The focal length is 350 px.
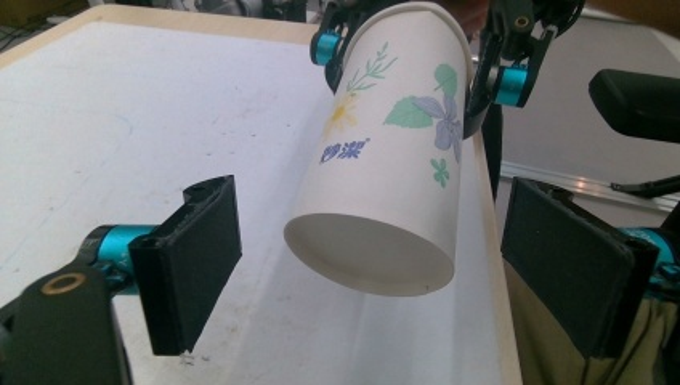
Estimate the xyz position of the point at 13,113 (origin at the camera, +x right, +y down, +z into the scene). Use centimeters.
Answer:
(-30.5, -7.4, 32.3)

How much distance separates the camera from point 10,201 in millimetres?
250

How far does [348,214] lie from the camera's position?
0.092 metres

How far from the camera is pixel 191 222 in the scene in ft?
0.258

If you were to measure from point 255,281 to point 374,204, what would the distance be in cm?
14.5

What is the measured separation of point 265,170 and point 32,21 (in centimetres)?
248.2

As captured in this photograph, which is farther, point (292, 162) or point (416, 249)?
point (292, 162)

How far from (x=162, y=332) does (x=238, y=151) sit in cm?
23.8

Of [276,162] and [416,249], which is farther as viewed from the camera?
[276,162]

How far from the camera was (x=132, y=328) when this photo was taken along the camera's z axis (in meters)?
0.192

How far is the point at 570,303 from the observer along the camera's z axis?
78 millimetres

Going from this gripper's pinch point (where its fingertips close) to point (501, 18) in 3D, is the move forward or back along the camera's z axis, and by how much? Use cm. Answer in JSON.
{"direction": "forward", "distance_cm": 3.4}

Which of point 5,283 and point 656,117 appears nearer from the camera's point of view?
point 5,283

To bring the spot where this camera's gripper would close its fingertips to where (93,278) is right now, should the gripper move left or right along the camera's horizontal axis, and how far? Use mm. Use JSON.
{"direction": "left", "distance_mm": 56}

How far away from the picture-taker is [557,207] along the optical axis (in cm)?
8.3

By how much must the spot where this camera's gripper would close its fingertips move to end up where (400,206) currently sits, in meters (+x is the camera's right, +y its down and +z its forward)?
(0.006, -0.004, -0.020)

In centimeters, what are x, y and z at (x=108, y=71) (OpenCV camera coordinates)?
(-25.7, -13.4, 38.3)

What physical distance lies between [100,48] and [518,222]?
502 millimetres

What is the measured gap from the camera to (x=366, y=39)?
0.451 feet

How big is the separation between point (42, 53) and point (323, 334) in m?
0.465

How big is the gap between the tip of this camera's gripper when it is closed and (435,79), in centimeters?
5.2

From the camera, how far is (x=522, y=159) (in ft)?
4.076

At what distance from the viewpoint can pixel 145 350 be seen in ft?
0.604

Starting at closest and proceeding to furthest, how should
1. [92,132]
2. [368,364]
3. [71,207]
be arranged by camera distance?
1. [368,364]
2. [71,207]
3. [92,132]

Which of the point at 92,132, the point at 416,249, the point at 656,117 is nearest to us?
the point at 416,249

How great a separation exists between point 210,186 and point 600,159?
1519 millimetres

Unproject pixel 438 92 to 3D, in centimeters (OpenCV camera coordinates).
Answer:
(3.3, -3.4, 11.7)
